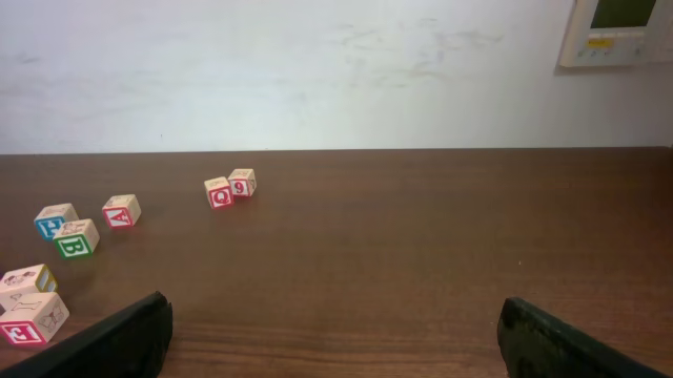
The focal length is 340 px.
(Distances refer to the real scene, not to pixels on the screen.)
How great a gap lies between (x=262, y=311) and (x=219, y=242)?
124mm

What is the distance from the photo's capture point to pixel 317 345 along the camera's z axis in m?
0.28

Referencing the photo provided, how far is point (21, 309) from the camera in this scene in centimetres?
28.0

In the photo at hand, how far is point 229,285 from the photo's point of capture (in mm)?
340

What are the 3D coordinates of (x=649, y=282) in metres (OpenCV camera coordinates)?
(0.303, 0.091, 0.325)

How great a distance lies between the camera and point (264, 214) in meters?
0.45

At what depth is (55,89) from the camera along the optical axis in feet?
1.94

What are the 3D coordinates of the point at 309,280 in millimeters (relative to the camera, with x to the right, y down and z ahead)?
(-24, 93, 341)

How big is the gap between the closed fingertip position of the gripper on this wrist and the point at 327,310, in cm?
22.7

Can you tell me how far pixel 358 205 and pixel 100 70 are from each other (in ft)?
1.62

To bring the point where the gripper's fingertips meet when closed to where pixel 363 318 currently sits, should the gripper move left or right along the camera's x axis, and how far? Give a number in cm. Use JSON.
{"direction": "right", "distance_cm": 2.6}

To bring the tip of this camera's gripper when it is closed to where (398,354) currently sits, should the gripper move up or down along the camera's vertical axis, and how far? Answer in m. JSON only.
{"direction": "down", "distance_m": 0.097}

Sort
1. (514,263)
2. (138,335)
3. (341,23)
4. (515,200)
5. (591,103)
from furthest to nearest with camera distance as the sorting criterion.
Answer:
(591,103), (341,23), (515,200), (514,263), (138,335)

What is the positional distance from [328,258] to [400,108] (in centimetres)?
32.9

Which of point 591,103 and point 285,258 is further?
point 591,103

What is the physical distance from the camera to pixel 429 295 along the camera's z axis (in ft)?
1.05

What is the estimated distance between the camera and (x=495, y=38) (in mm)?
527

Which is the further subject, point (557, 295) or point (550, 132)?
point (550, 132)

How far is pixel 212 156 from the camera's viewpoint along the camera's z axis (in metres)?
0.61

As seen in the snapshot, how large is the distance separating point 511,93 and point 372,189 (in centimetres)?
29.9

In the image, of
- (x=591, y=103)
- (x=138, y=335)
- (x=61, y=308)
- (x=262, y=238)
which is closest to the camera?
(x=138, y=335)

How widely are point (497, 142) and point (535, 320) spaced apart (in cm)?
60.2

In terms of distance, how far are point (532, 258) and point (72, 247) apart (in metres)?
0.50

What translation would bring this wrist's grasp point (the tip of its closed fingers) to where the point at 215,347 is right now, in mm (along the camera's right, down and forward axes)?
(-97, 96, 184)

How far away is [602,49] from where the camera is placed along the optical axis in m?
0.51

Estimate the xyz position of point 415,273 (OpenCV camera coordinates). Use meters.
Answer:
(0.083, 0.087, 0.345)
